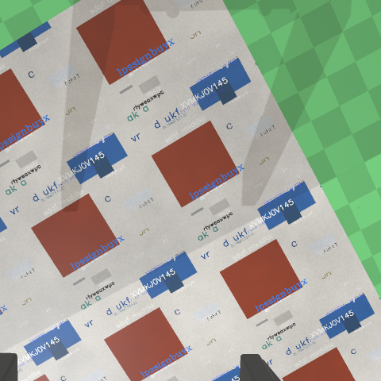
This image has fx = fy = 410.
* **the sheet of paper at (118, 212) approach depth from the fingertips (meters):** 0.070
